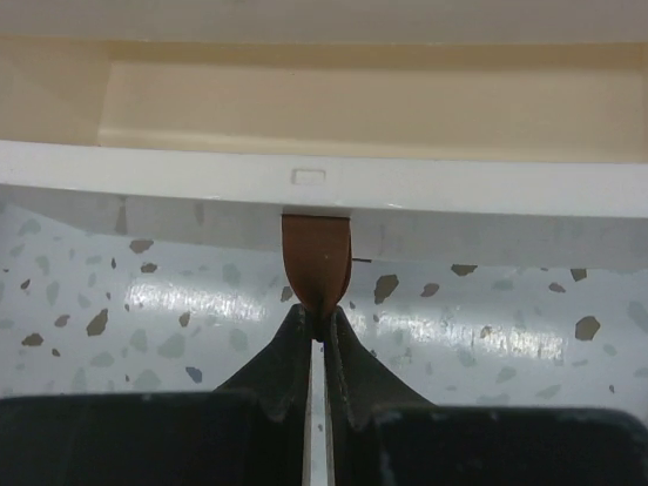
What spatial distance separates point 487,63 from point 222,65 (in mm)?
108

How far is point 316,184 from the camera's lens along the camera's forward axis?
11.9 centimetres

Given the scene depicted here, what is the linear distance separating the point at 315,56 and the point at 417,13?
7.9 centimetres

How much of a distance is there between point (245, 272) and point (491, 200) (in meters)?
0.266

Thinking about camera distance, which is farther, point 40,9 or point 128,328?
point 128,328

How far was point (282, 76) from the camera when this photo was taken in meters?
0.193

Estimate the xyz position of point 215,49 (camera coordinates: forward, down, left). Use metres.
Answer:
(0.199, -0.082, 0.046)

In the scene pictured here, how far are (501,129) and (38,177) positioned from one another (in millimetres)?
160

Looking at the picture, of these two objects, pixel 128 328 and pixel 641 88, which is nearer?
pixel 641 88

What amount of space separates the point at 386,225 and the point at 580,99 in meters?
0.107

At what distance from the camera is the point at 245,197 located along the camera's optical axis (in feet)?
0.396

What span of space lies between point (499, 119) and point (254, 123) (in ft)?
0.319

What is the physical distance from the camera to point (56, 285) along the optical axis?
37.7 centimetres

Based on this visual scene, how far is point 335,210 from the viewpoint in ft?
0.397

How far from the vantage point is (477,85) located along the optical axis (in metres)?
0.183

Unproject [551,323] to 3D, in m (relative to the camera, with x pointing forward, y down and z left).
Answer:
(0.318, 0.056, -0.158)

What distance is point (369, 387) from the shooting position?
8.1cm

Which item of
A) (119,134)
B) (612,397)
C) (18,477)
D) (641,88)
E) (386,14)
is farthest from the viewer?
(612,397)

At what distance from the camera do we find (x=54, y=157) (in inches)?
5.14

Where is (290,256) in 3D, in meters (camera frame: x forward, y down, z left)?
(0.126, 0.004, 0.009)

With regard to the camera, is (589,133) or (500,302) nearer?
(589,133)

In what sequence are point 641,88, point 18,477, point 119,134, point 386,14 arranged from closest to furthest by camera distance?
point 18,477 → point 386,14 → point 641,88 → point 119,134

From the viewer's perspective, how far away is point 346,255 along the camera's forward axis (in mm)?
127
